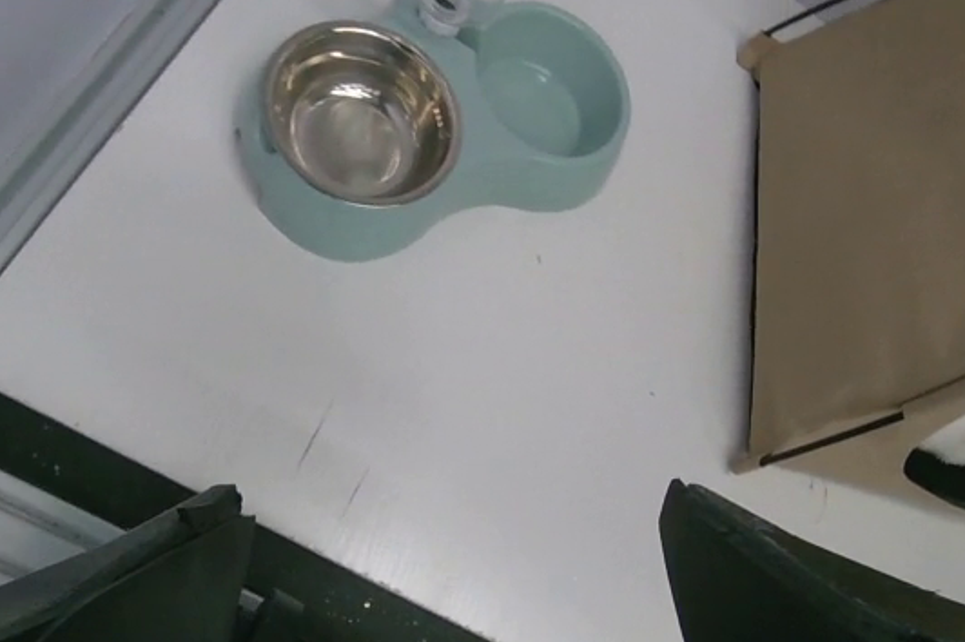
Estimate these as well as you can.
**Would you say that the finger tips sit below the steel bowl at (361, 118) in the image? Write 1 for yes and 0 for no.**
1.

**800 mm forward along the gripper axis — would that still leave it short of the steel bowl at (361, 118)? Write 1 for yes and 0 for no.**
0

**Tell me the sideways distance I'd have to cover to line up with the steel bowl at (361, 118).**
Best guess: 7.2 cm left.

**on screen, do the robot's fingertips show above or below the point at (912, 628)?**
The robot's fingertips appear above the point at (912, 628) in the picture.

